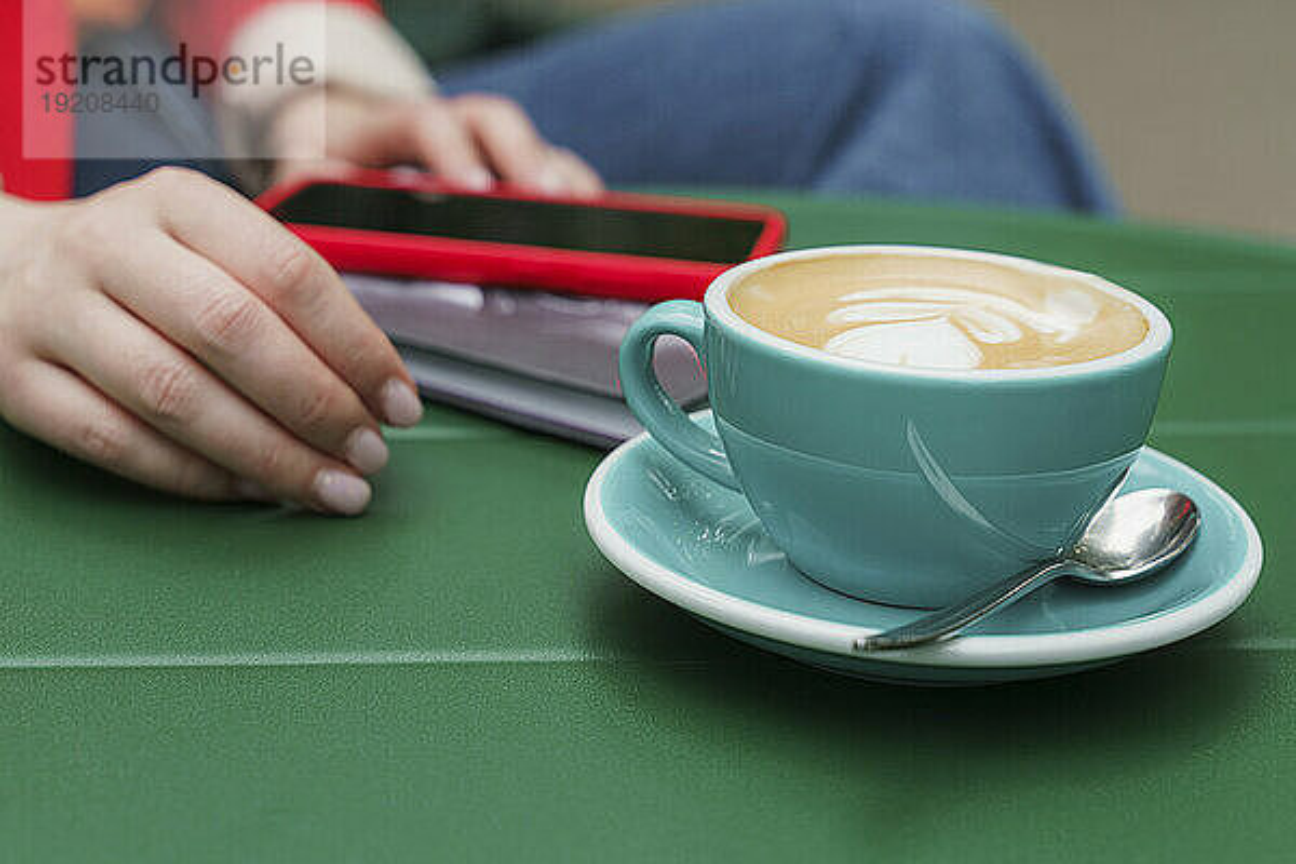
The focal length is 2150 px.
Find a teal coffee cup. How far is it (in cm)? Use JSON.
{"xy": [910, 424], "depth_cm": 42.2}
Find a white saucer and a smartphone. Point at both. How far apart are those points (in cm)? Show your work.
White saucer: pixel (826, 627), depth ≈ 41.7 cm
Smartphone: pixel (525, 234), depth ≈ 61.7 cm
Offset across the image ≈ 11.8 cm
Depth offset = 61.7 - 41.7 = 20.0 cm
Total distance = sqrt(offset across the image^2 + depth offset^2) = sqrt(11.8^2 + 20.0^2) = 23.2 cm
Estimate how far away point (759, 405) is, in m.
0.438
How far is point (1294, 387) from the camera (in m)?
0.610
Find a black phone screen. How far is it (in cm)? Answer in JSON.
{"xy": [523, 223], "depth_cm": 62.8}
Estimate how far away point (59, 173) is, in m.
0.799
